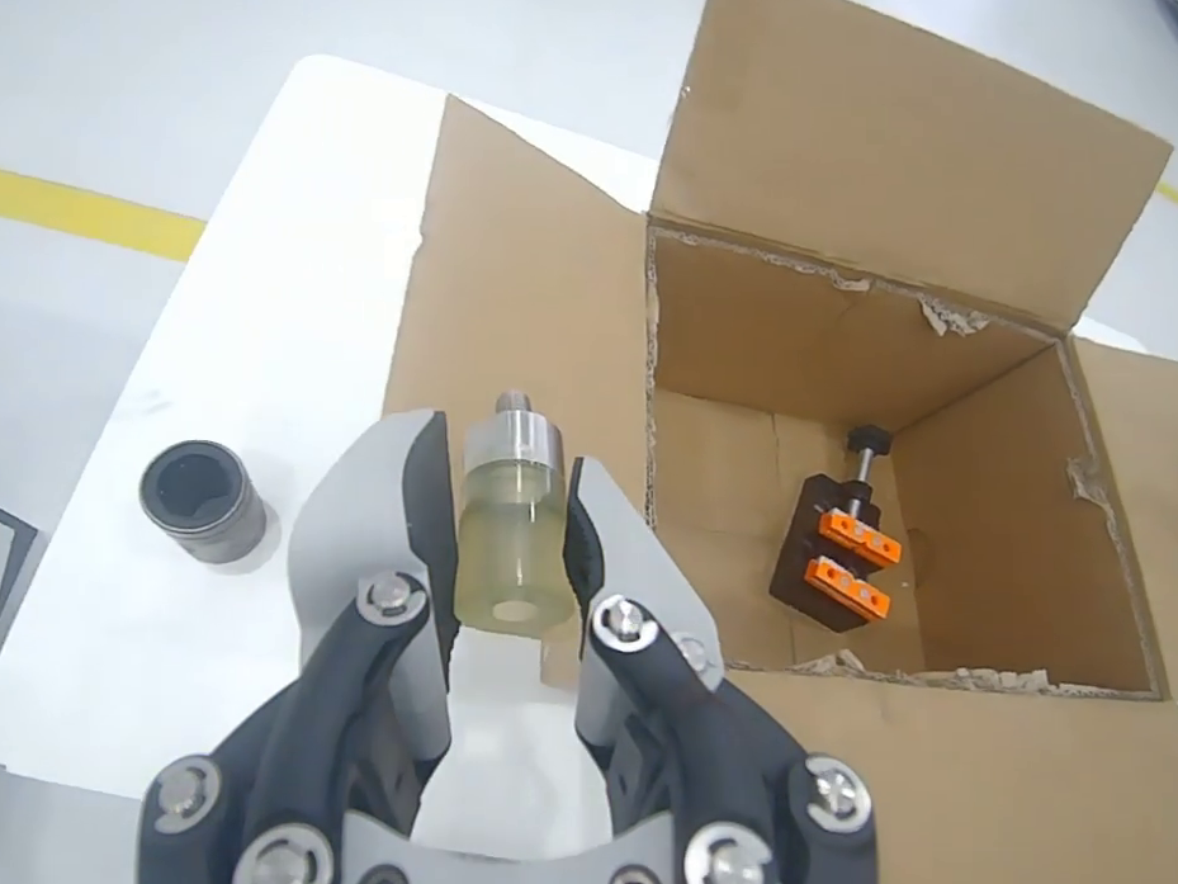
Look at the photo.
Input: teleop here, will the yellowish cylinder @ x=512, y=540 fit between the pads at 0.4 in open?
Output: nope
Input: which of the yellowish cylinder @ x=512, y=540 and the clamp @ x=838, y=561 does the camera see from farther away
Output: clamp
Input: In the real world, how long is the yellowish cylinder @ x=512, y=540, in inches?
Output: 2.1
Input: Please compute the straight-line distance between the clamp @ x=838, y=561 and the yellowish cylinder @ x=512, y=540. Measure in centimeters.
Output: 38.8
